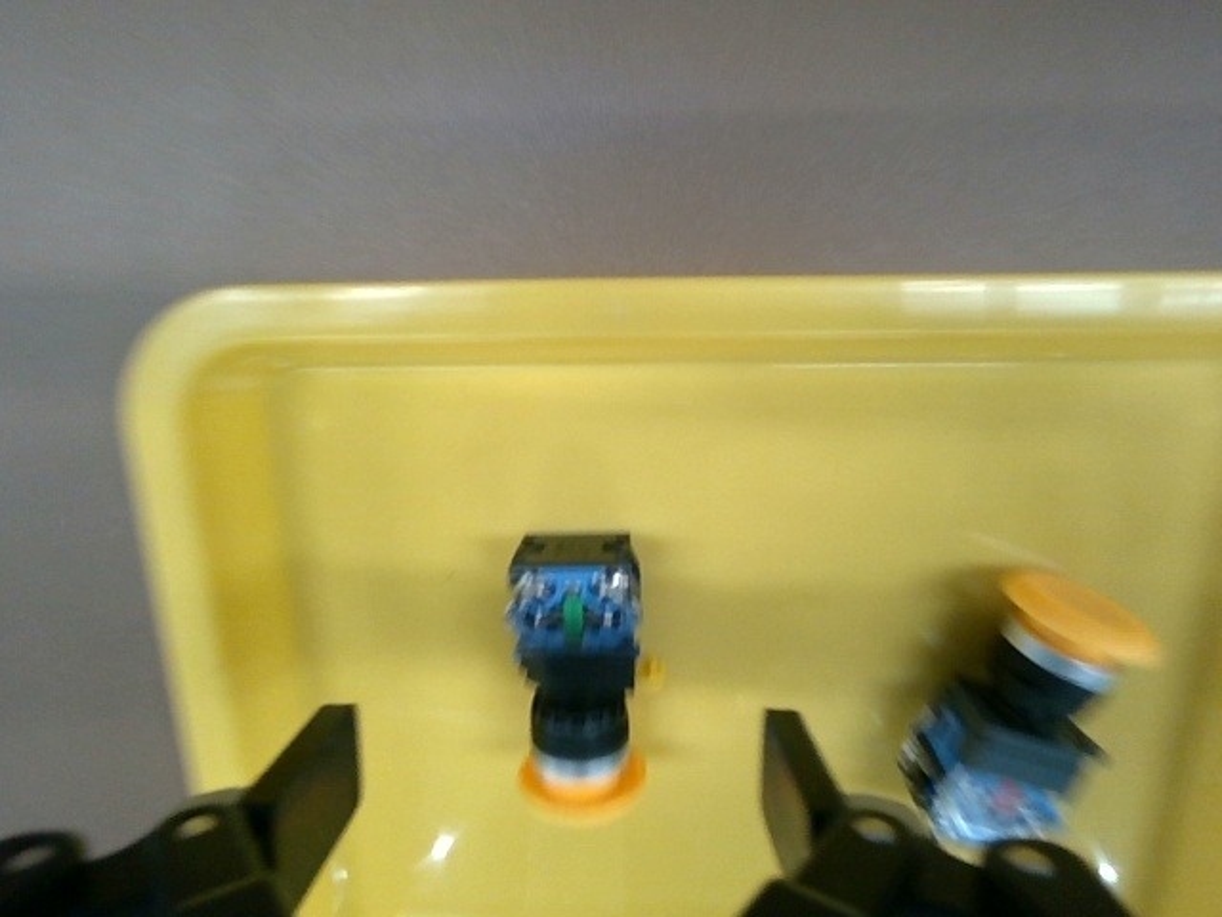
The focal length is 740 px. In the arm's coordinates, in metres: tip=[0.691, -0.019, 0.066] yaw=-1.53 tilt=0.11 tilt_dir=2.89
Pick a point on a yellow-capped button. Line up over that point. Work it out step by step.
Yellow-capped button: pixel (577, 669)
Going straight down, the gripper lands at: (579, 650)
Gap right in the image ~ 0.000 m
Gap up in the image ~ -0.006 m
Image right, in the arm's axes = (cos(yaw), sin(yaw)) = (cos(-1.53), sin(-1.53)) = (0.041, -0.999)
Image up, in the arm's axes = (-sin(yaw), cos(yaw)) = (0.999, 0.041)
Move = gap right * image right + gap up * image up = 0.000 * (0.041, -0.999) + (-0.006) * (0.999, 0.041) = (-0.006, 0.000) m
Goal = tip + move = (0.691, -0.019) + (-0.006, 0.000) = (0.685, -0.019) m
Distance to move = sqrt((-0.006)**2 + 0.000**2) = 0.006 m
Already lined up (within 0.02 m)? 0.006 < 0.02, so yes
